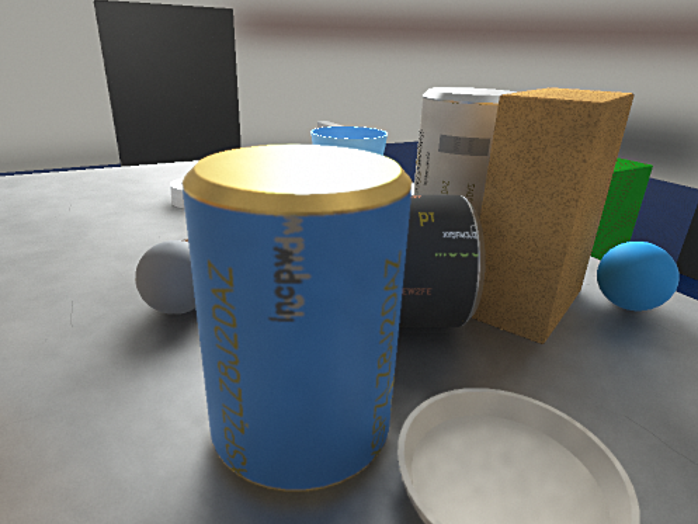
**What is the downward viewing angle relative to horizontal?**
about 25°

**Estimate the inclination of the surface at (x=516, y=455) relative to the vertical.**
about 90°

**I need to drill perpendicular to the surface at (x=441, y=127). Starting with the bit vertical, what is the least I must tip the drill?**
about 90°

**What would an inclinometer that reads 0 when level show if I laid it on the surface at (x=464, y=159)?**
about 90°

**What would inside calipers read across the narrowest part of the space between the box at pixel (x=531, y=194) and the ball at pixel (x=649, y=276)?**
about 0.6 centimetres

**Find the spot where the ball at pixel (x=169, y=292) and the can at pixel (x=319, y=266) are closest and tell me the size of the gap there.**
about 6.1 centimetres

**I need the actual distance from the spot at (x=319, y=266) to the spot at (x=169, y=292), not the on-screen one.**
about 15.0 centimetres

